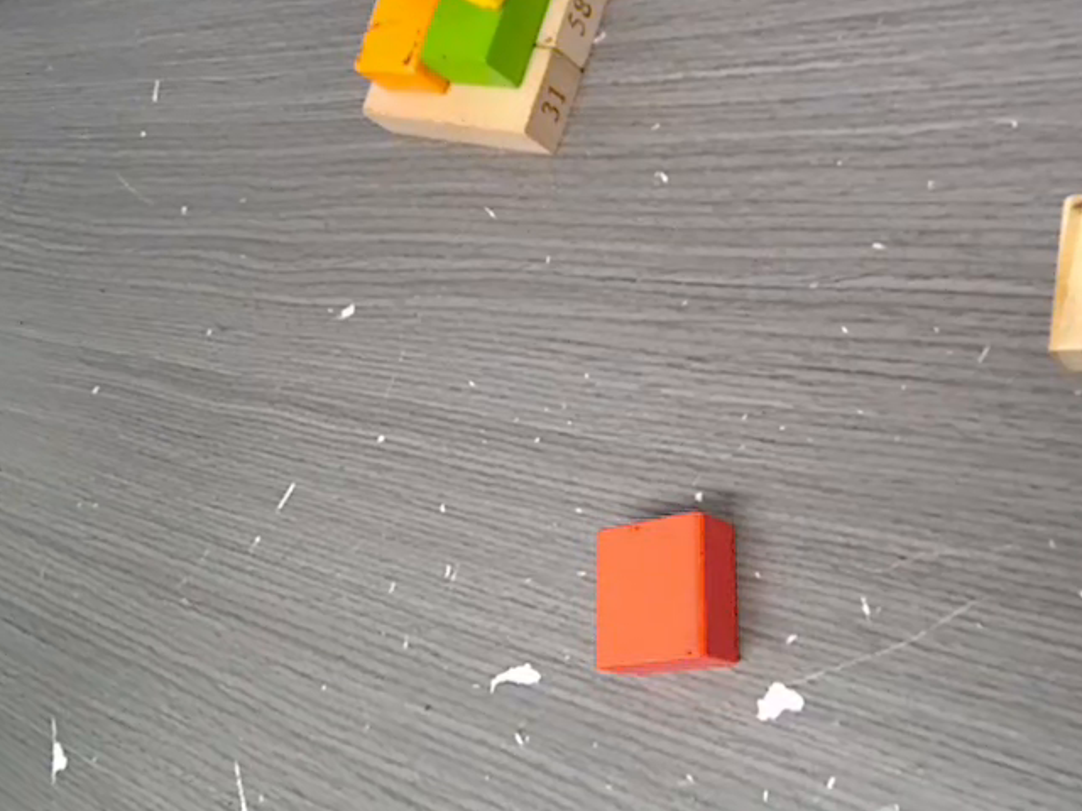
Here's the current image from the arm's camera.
Q1. An instruction says 'move ___ from the green block @ x=475, y=41 to reach the red block @ x=668, y=570' in the camera's view. Which word would make it wrong, left or right?
A. right B. left
A1. B.

Q2. If a bug swapped left and right in a detector, which object would it wrongly call the left one, the green block @ x=475, y=41 or the red block @ x=668, y=570?
A. the green block B. the red block
A2. B.

